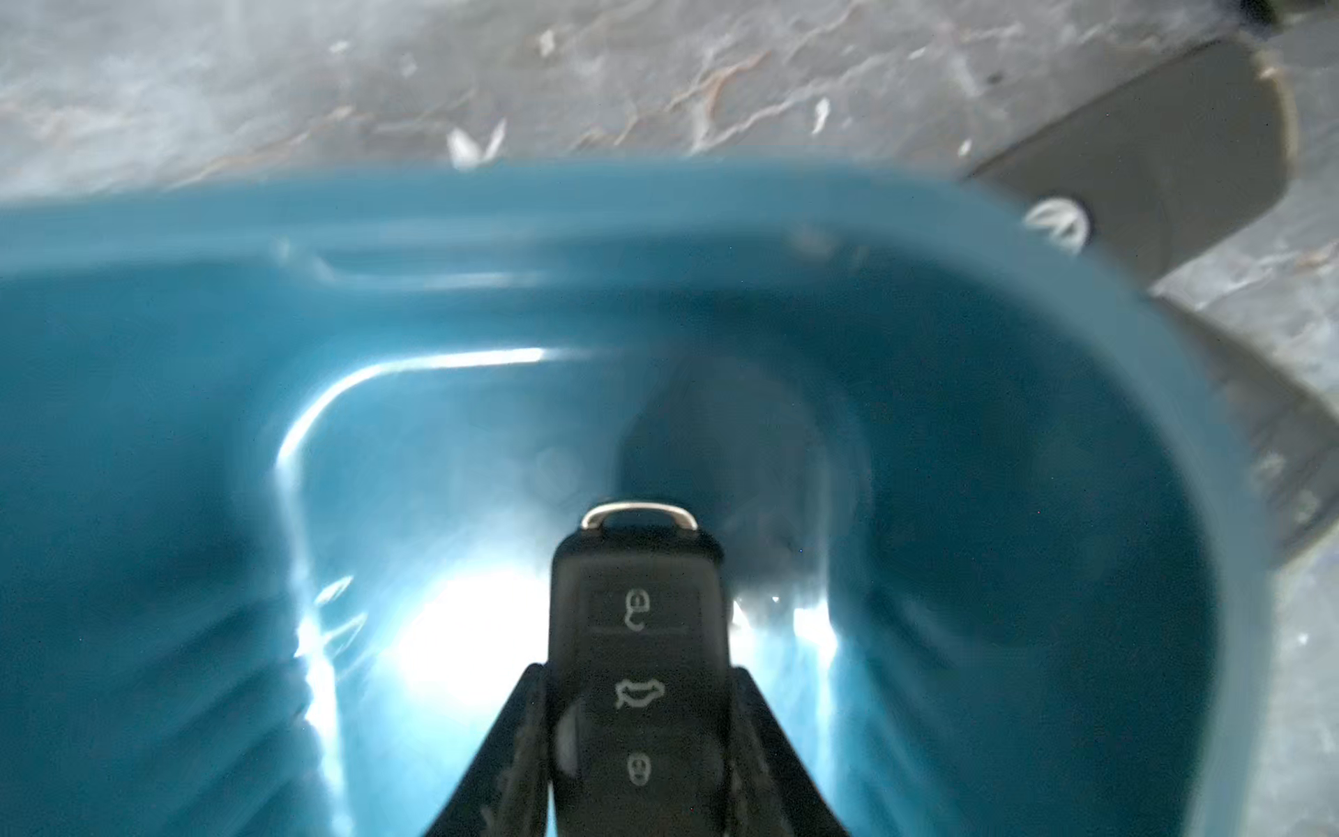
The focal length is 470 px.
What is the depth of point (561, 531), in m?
0.11
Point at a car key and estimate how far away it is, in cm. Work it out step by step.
Location: (639, 605)
Endpoints: (546, 669), (729, 669)
Apparent size = 729 - 546 = 183 px
True size: about 3.1 cm
Distance from the camera = focal length * true size / apparent size = 470 * 3.1 / 183 = 8.0 cm
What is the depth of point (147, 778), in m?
0.09
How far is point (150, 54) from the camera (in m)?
0.10
